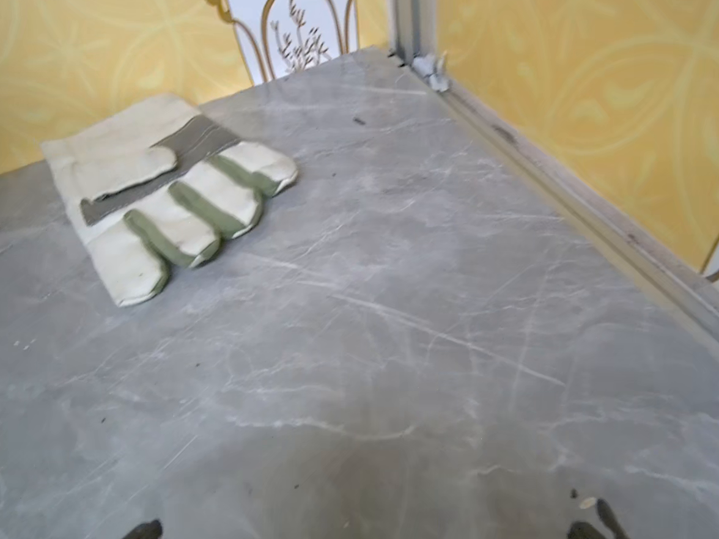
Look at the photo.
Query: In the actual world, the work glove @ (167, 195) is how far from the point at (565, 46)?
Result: Somewhere around 296 millimetres.
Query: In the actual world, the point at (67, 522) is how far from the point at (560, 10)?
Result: Somewhere around 400 millimetres.
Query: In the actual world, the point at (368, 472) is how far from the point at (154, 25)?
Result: Somewhere around 414 millimetres.
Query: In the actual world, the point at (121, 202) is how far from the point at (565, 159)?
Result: Somewhere around 324 millimetres.
